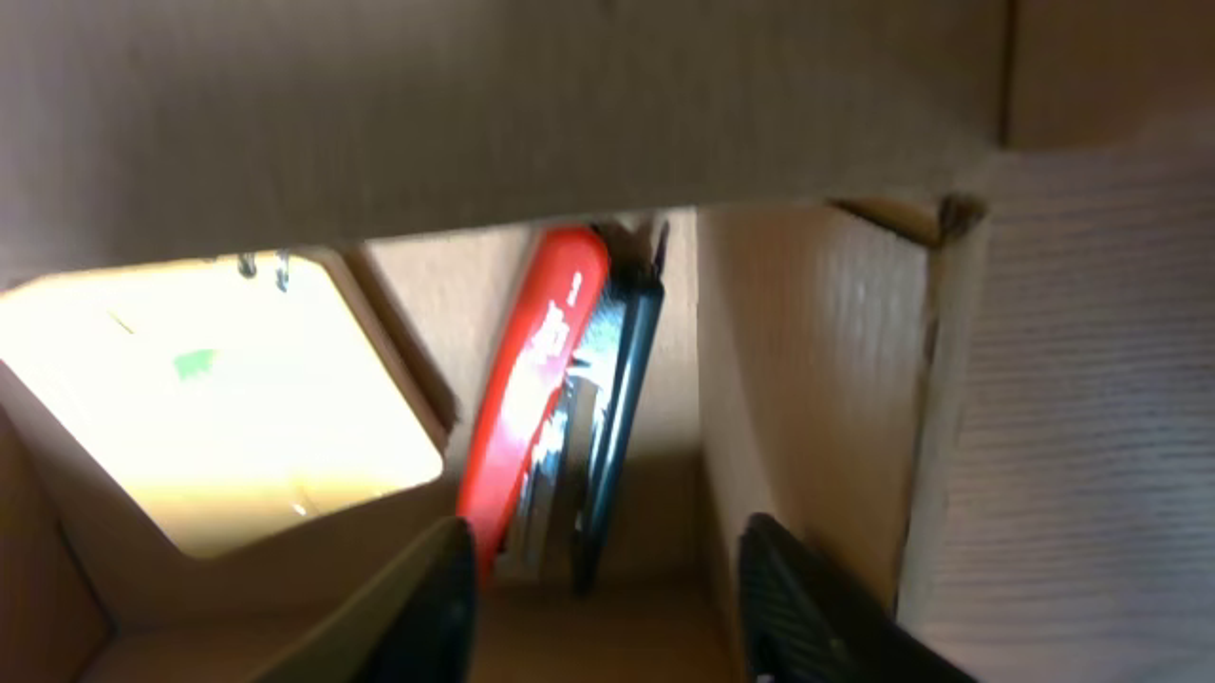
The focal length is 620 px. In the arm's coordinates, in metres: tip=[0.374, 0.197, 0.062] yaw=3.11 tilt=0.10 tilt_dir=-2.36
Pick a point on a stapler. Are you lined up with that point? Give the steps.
Stapler: at (589, 304)
Spot straight below the gripper: (587, 407)
Error right in the picture ≈ 0.000 m
Error up in the picture ≈ 0.027 m
Picture right, in the arm's axes = (cos(yaw), sin(yaw)) = (cos(3.11), sin(3.11)) = (-1.000, 0.032)
Picture up, in the arm's axes = (-sin(yaw), cos(yaw)) = (-0.032, -1.000)
Move = error right · picture right + error up · picture up = 0.000 · (-1.000, 0.032) + 0.027 · (-0.032, -1.000) = (-0.001, -0.027) m
New position = tip + move = (0.374, 0.197) + (-0.001, -0.027) = (0.373, 0.170) m
Distance to move = √((-0.001)² + (-0.027)²) = 0.027 m
Lined up (within 0.02 m)? 0.027 ≥ 0.02, so no
